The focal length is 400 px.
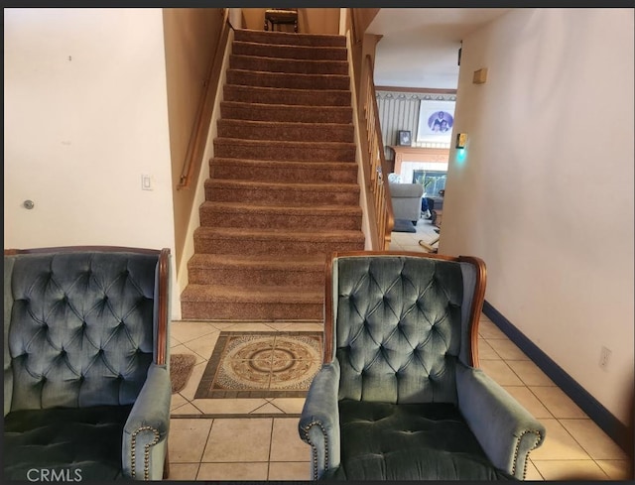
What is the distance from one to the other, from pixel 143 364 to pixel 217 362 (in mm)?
1038

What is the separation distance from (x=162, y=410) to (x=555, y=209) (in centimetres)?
218

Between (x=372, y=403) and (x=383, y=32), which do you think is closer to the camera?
(x=372, y=403)

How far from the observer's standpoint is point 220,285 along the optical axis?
10.4 feet

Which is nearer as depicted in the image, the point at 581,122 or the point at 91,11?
the point at 581,122

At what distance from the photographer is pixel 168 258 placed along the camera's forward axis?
1442 mm

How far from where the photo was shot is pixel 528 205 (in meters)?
2.61

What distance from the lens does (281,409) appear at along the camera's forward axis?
206 centimetres

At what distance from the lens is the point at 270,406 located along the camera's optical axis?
2.08 metres

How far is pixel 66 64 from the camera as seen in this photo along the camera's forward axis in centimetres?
241

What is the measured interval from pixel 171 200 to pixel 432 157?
296 inches

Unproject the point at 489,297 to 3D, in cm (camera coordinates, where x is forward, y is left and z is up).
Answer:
(328, -140, -44)

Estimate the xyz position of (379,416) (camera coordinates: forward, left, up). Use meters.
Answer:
(1.44, -0.22, -0.62)

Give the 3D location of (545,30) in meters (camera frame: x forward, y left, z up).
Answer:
(2.44, -1.37, 1.28)

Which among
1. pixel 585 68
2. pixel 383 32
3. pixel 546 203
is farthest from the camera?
pixel 383 32

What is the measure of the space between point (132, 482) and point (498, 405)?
1.11 meters

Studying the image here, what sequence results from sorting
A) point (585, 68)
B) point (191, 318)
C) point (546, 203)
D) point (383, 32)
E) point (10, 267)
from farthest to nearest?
point (383, 32), point (191, 318), point (546, 203), point (585, 68), point (10, 267)

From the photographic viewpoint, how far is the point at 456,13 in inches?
122

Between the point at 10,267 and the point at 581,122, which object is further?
the point at 581,122

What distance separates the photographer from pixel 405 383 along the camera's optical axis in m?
1.54

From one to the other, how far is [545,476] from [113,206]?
109 inches

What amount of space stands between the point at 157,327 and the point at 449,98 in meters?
9.08

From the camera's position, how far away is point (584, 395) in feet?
6.76
